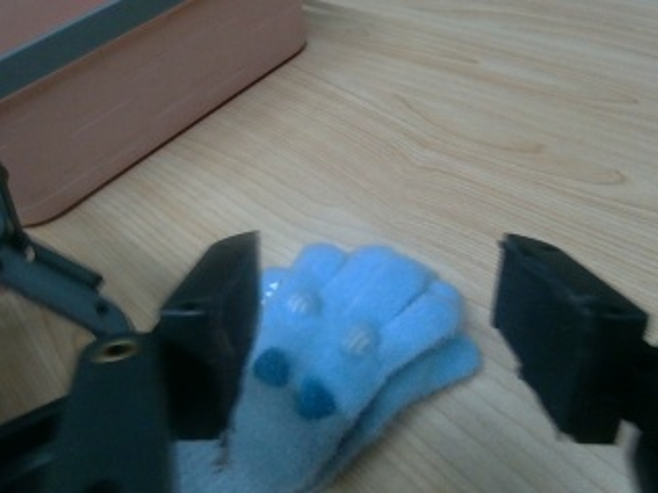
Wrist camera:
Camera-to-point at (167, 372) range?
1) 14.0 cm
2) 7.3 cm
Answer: 2
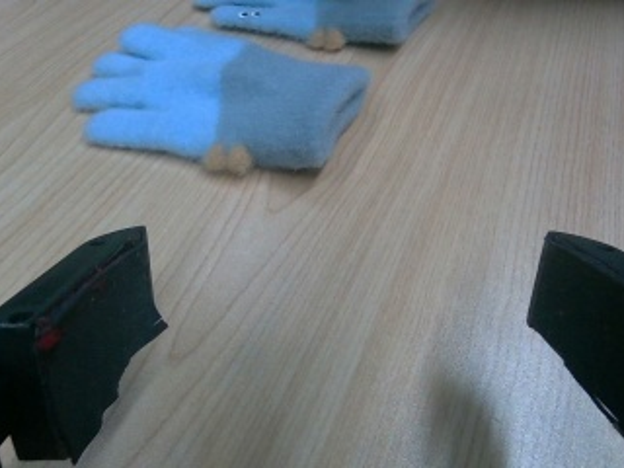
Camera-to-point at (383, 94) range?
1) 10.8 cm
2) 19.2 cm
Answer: 2
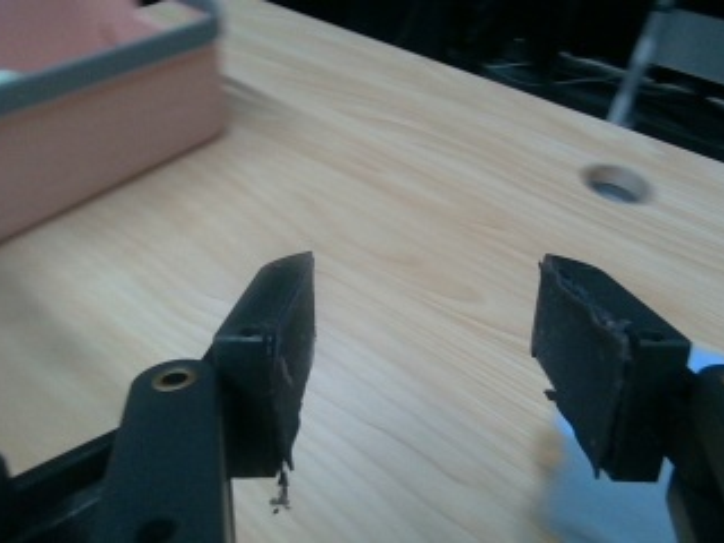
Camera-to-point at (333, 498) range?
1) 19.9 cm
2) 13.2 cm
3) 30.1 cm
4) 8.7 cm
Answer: 1
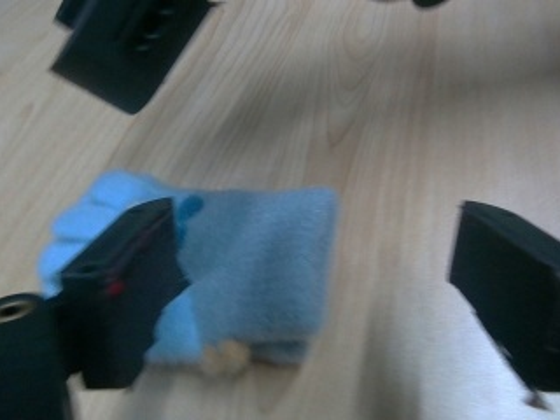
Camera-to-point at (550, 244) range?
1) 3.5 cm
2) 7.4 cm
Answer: 2
